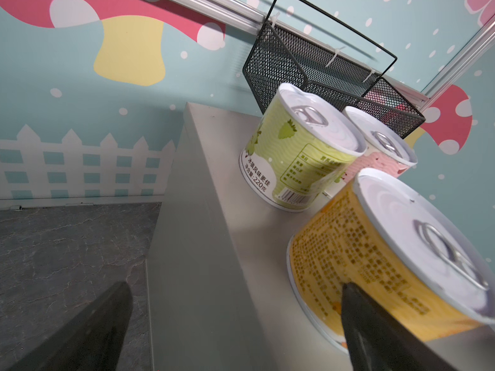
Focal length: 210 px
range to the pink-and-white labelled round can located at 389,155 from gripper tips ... 16 centimeters
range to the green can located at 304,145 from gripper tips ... 9 centimeters
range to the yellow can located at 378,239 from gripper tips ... 7 centimeters
